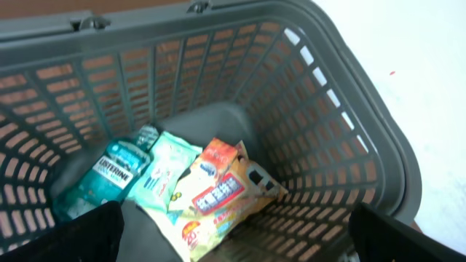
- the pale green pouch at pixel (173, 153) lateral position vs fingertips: Left: 10.2 cm.
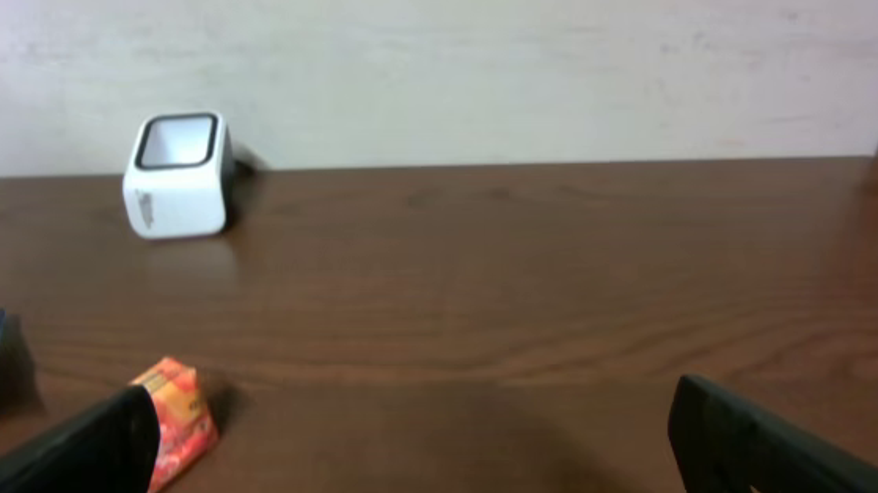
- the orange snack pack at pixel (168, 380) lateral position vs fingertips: Left: 11.6 cm.
